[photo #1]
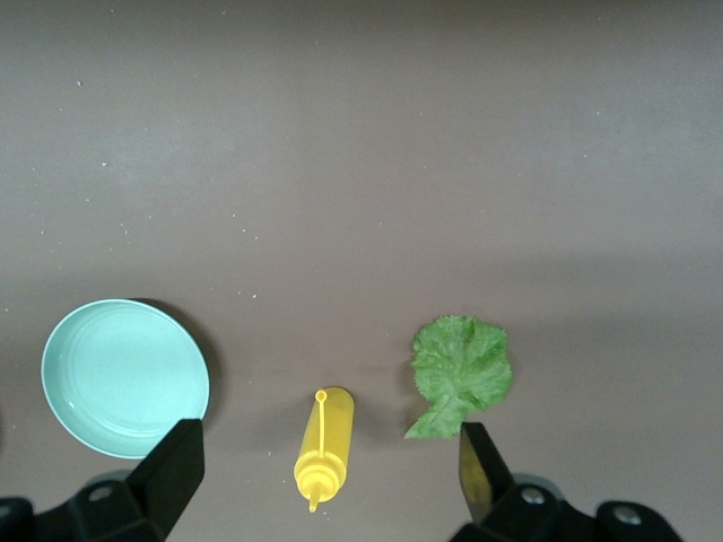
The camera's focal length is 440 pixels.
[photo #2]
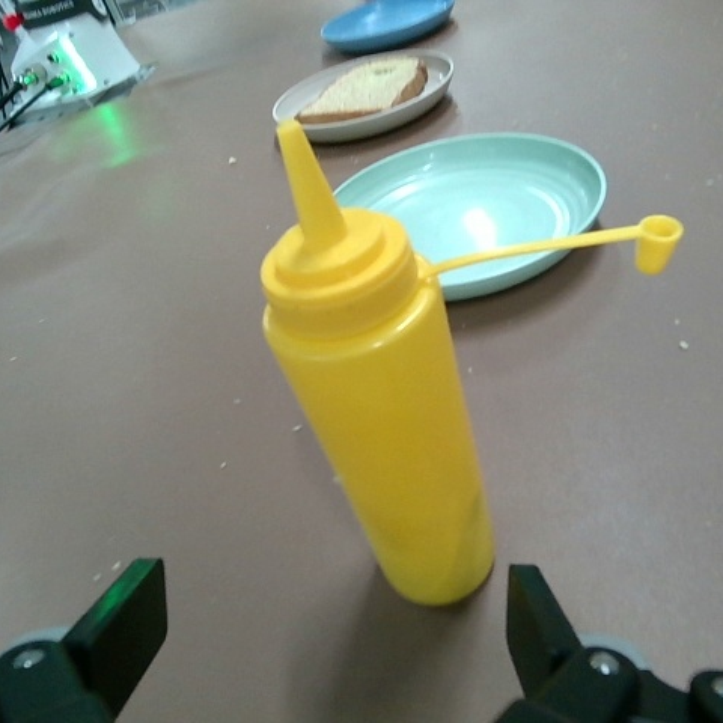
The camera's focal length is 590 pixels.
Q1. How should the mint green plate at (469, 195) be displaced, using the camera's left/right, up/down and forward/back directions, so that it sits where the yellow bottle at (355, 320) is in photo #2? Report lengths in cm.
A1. 7.3 to the left, 11.7 down, 30.4 back

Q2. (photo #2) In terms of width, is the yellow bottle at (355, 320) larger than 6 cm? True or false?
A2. false

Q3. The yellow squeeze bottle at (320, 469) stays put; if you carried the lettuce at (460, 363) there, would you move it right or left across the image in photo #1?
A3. left

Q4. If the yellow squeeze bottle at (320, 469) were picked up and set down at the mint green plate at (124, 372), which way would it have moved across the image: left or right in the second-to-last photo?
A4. left

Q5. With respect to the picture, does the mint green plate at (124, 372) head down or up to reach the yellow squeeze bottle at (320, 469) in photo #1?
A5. down

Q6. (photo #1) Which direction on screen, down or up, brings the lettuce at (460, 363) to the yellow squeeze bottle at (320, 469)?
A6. down

